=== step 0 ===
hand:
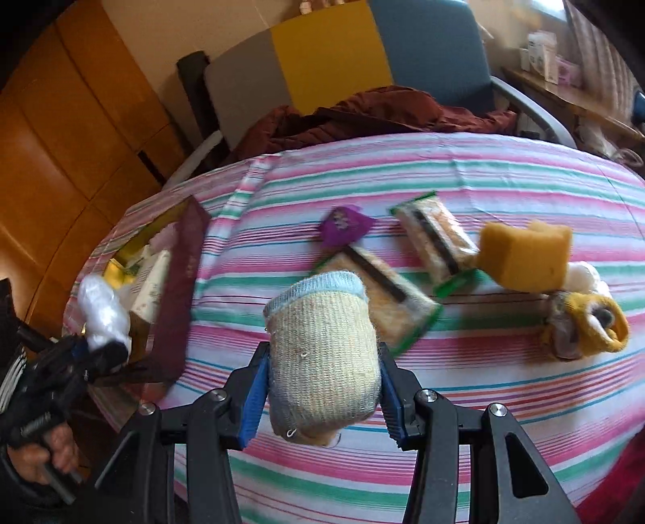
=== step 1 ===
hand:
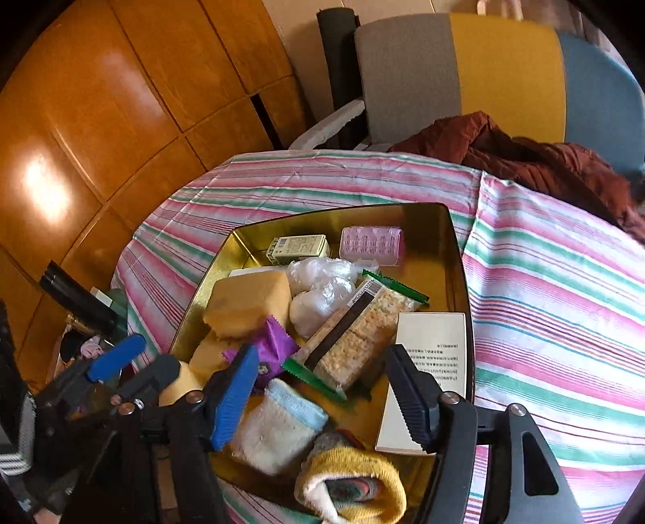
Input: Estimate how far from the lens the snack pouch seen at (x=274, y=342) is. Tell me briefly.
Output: Close to 198 mm.
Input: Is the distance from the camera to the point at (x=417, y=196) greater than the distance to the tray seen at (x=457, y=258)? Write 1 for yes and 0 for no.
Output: 1
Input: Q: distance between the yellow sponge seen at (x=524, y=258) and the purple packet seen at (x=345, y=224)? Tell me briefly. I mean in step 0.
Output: Close to 158 mm.
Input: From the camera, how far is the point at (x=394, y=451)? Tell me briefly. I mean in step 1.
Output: I'd say 113 mm.
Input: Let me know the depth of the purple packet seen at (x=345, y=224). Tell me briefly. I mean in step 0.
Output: Approximately 228 mm.
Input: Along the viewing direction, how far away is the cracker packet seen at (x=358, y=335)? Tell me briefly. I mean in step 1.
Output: The camera is 184 mm from the cracker packet seen at (x=358, y=335).
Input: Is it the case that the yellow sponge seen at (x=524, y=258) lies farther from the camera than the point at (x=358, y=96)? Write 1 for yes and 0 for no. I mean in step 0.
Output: 0
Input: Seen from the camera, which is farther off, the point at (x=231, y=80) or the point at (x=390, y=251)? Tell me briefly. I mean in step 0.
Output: The point at (x=231, y=80) is further.
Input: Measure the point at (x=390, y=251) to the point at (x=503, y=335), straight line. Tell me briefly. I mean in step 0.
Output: Close to 130 mm.
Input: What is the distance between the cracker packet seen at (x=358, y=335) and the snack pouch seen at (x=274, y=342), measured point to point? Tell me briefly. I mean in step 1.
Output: Straight line: 69 mm.
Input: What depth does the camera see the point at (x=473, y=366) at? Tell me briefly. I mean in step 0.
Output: It's 151 mm away.
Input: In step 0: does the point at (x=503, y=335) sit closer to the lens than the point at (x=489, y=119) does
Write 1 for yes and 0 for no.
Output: 1
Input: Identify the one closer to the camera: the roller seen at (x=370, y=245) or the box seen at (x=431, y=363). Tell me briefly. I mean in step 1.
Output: the box
